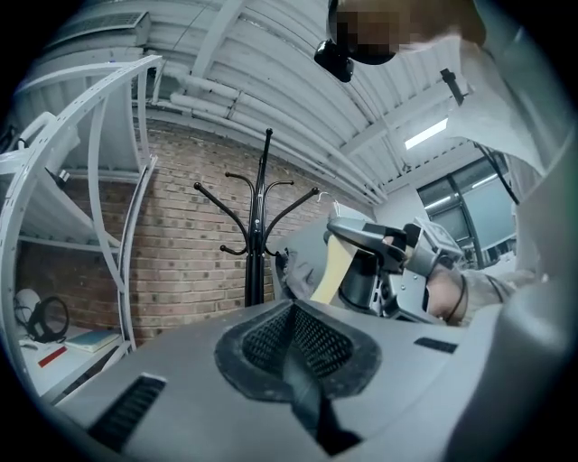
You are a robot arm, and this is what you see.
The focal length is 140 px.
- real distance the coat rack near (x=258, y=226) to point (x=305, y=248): 0.31 m.
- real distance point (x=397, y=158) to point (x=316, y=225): 2.84 m.
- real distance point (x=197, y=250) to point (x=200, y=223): 0.17 m.
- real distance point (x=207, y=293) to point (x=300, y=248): 0.58 m.
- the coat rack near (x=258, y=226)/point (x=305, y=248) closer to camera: The coat rack near (x=258, y=226).
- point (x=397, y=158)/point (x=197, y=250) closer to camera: Point (x=197, y=250).
